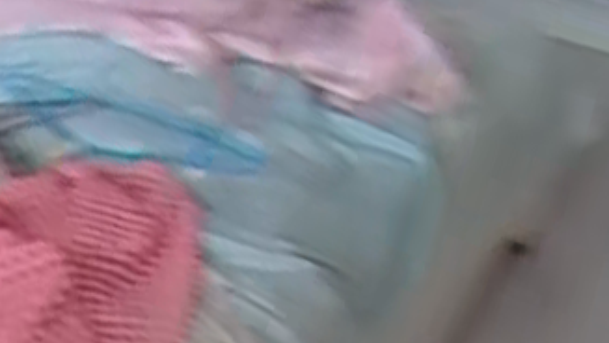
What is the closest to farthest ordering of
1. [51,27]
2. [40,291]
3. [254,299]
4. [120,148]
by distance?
[40,291]
[254,299]
[120,148]
[51,27]

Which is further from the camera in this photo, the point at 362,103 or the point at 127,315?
the point at 362,103

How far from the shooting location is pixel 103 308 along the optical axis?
115.6 centimetres

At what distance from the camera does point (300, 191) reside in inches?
52.39

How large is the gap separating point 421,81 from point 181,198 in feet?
1.315

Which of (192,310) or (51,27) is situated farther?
(51,27)

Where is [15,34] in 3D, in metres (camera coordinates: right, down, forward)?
(-0.399, -0.189, 1.685)

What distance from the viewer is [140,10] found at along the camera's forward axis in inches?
66.53

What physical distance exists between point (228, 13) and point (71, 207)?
0.497 metres

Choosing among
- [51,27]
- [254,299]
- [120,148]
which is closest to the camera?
[254,299]

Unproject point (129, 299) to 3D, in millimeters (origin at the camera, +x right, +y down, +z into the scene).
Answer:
(-170, 124, 1178)

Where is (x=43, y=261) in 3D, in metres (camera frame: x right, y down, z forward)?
(-0.244, 0.085, 1.138)

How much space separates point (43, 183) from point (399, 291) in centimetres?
39.3

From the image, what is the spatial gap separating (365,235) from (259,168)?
150 millimetres

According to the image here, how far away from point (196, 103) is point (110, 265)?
390 mm

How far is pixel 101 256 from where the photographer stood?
1207 mm

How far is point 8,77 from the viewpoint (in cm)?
161.2

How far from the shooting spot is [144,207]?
130.5 centimetres

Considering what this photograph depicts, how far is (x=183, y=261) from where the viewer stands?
1247 mm

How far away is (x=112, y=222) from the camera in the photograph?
4.125 ft

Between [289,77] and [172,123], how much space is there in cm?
16.5

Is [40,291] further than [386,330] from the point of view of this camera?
No

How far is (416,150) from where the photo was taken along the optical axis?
1.474 metres
